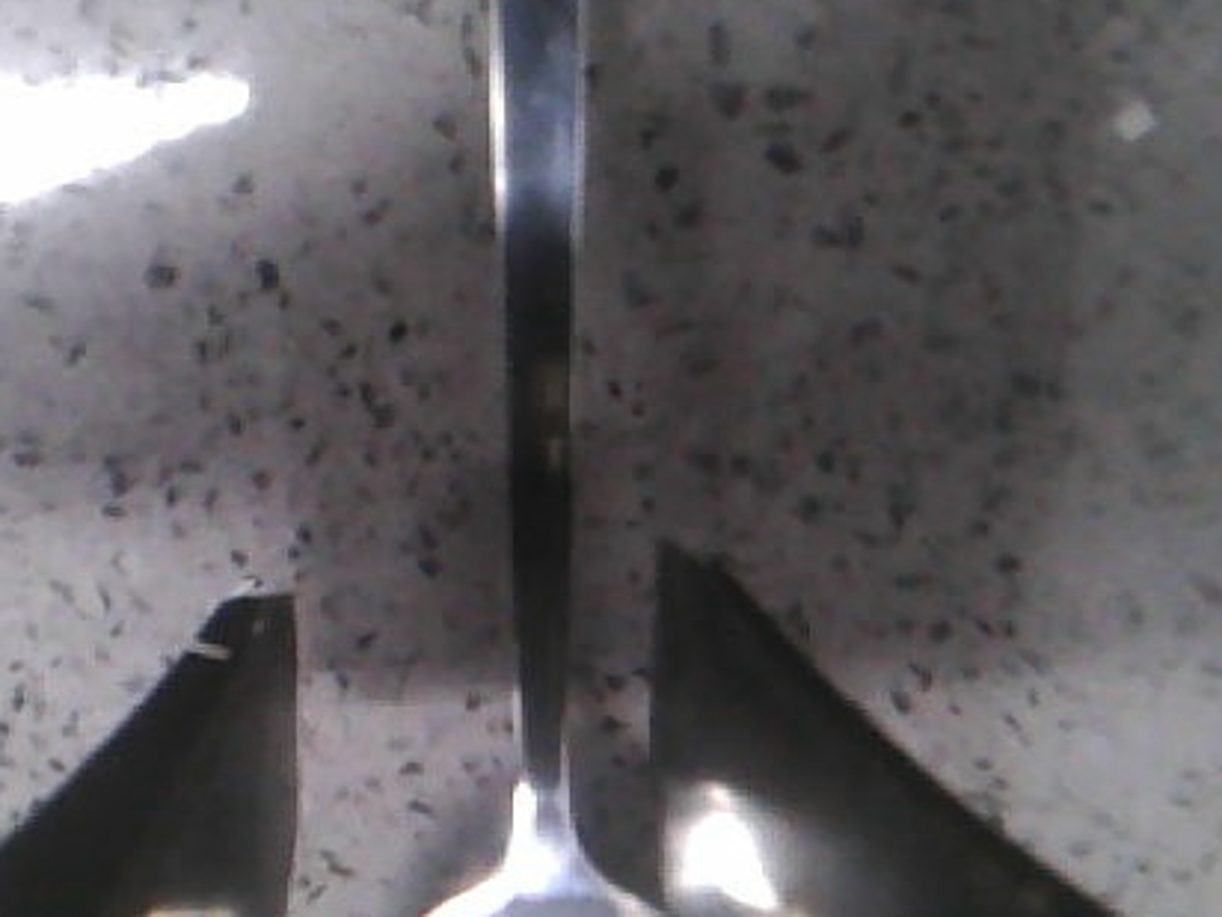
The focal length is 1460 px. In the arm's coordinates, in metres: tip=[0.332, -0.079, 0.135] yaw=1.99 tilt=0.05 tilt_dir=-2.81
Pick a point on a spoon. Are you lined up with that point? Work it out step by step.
Spoon: at (541, 369)
Going straight down, the gripper lands at: (489, 577)
Offset right in the picture ≈ 0.005 m
Offset up in the picture ≈ 0.021 m
Picture right, in the arm's axes = (cos(yaw), sin(yaw)) = (cos(1.99), sin(1.99)) = (-0.407, 0.913)
Picture up, in the arm's axes = (-sin(yaw), cos(yaw)) = (-0.913, -0.407)
Move = offset right × picture right + offset up × picture up = 0.005 × (-0.407, 0.913) + 0.021 × (-0.913, -0.407) = (-0.021, -0.004) m
Target = tip + move = (0.332, -0.079) + (-0.021, -0.004) = (0.311, -0.083) m
Distance to move = √((-0.021)² + (-0.004)²) = 0.021 m
Lined up (within 0.02 m)? 0.021 ≥ 0.02, so no
